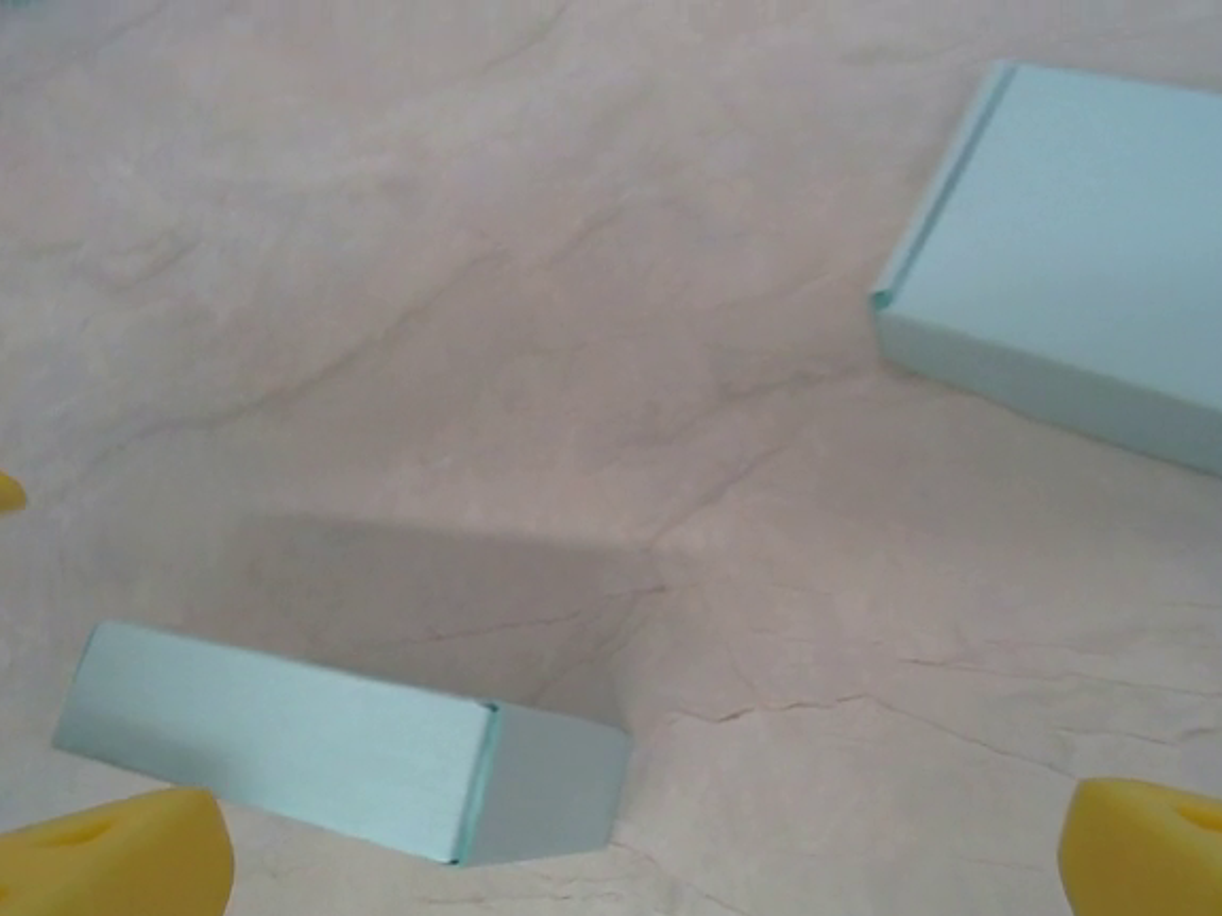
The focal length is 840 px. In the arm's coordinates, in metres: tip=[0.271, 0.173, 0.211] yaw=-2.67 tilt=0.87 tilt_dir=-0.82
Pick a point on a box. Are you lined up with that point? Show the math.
Box: at (319, 744)
Spot straight below the gripper: (831, 828)
Offset right in the image ≈ -0.122 m
Offset up in the image ≈ 0.023 m
Image right, in the arm's axes = (cos(yaw), sin(yaw)) = (cos(-2.67), sin(-2.67)) = (-0.891, -0.454)
Image up, in the arm's axes = (-sin(yaw), cos(yaw)) = (0.454, -0.891)
Move = offset right · image right + offset up · image up = -0.122 · (-0.891, -0.454) + 0.023 · (0.454, -0.891) = (0.119, 0.035) m
New position = tip + move = (0.271, 0.173) + (0.119, 0.035) = (0.390, 0.208) m
Length of the move = √(0.119² + 0.035²) = 0.124 m
Lined up (within 0.02 m)? 0.124 ≥ 0.02, so no
